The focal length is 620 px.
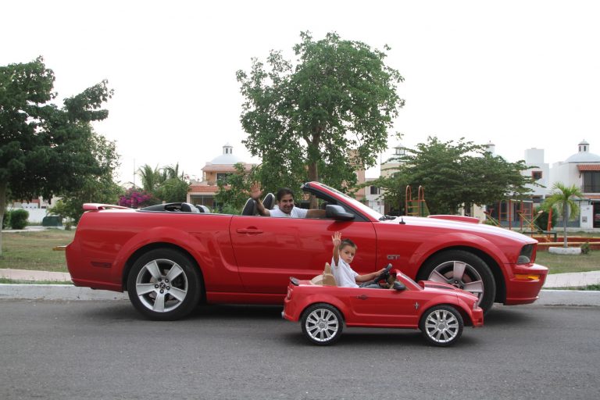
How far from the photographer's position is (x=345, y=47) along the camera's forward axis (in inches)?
945

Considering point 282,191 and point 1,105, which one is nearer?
point 282,191

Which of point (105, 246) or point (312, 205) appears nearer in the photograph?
point (105, 246)

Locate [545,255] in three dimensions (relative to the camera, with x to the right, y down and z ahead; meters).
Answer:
(7.39, 1.68, 18.53)

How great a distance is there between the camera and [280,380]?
4.41 meters

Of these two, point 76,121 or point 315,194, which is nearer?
point 315,194

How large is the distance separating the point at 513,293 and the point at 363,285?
176cm

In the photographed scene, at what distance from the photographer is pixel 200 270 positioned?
22.2 feet

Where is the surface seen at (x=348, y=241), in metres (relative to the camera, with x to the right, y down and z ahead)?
(0.47, 0.40, 6.01)

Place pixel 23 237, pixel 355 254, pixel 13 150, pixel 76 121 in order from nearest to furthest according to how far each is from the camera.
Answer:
pixel 355 254 → pixel 13 150 → pixel 76 121 → pixel 23 237

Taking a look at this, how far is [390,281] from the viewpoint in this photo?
5855mm

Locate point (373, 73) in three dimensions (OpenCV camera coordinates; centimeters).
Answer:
(294, -505, 2452)

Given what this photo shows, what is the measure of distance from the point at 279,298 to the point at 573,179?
5818cm

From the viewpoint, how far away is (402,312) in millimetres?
5555

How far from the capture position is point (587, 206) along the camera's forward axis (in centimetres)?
5494

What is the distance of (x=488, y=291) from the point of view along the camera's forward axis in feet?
21.0

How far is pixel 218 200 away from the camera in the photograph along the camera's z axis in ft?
96.3

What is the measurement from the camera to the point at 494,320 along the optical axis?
6.95 meters

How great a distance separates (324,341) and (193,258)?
197cm

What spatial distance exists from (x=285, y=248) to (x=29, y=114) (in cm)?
1105

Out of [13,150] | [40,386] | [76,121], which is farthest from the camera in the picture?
[76,121]

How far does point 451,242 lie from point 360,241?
3.14ft

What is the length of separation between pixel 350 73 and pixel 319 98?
78.1 inches
